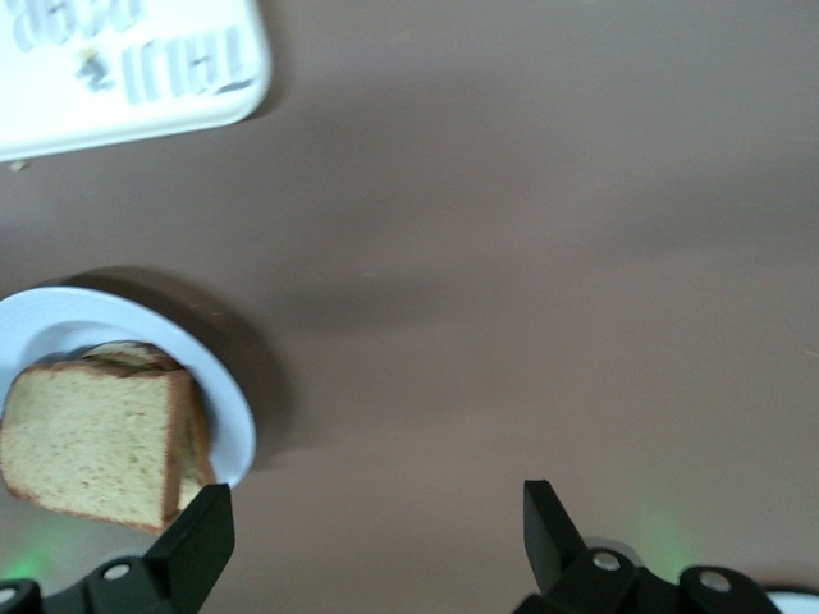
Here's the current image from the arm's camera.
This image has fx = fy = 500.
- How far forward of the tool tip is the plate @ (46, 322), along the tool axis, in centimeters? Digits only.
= 19.4
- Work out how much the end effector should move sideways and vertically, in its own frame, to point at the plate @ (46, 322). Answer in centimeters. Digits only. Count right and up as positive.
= [-24.9, 2.8]
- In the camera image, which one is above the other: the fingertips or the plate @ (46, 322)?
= the plate @ (46, 322)
